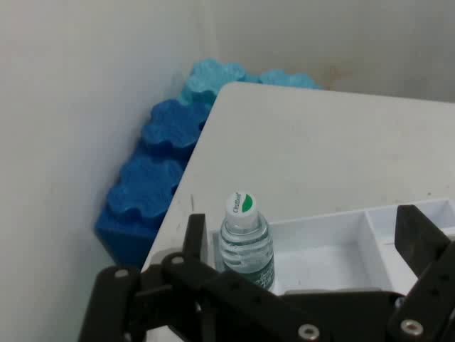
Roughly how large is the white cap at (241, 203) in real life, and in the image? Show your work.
Physical size ≈ 3.5 cm
Edge pixels: (241, 192), (241, 226)
Size in pixels = 226 - 192 = 34 px
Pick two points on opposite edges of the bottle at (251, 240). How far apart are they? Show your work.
Physical size ≈ 5.7 cm
Edge pixels: (218, 242), (272, 239)
Size in pixels = √((272 - 218)² + (242 - 239)²) = 54 px
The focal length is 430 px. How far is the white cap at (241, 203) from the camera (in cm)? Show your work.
Depth = focal length × physical size / size in pixels = 430 × 3.5 / 34 = 44.3 cm
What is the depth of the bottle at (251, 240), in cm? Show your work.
Depth = focal length × physical size / size in pixels = 430 × 5.7 / 54 = 45.4 cm
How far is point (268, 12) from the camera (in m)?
1.039
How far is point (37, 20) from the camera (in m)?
0.536
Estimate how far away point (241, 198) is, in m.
0.424
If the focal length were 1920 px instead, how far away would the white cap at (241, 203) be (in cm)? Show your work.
Depth = focal length × physical size / size in pixels = 1920 × 3.5 / 34 = 197.6 cm
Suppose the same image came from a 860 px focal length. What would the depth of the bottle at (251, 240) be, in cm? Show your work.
Depth = focal length × physical size / size in pixels = 860 × 5.7 / 54 = 90.8 cm
